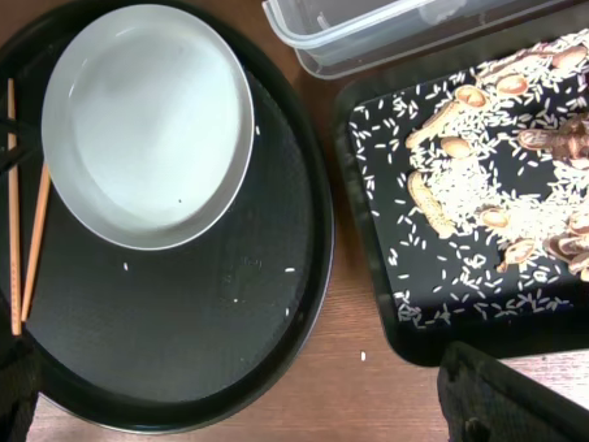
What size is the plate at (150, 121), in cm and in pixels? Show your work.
Actual size: about 18.8 cm
Edges: (148, 5), (148, 248)
Size in the image = 248 - 5 = 243 px
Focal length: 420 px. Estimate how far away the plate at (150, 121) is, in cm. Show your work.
Depth = focal length * actual size / size in the image = 420 * 18.8 / 243 = 32.5 cm
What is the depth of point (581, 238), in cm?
26.0
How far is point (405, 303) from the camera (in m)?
0.299
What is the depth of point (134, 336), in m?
0.371
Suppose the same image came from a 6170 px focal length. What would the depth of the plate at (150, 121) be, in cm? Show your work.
Depth = focal length * actual size / size in the image = 6170 * 18.8 / 243 = 477.3 cm
